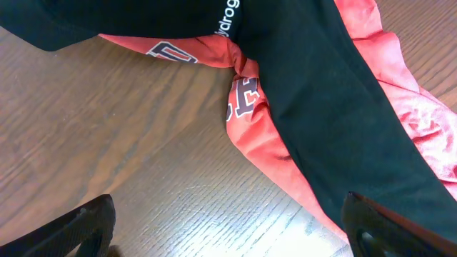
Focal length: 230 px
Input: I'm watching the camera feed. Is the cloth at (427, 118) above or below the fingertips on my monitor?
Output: In the camera image, the cloth at (427, 118) is above the fingertips.
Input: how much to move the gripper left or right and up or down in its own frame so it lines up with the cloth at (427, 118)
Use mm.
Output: Shift 217 mm right and 24 mm down.
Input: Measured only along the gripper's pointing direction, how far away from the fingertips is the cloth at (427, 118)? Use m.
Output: About 0.161 m along the axis.
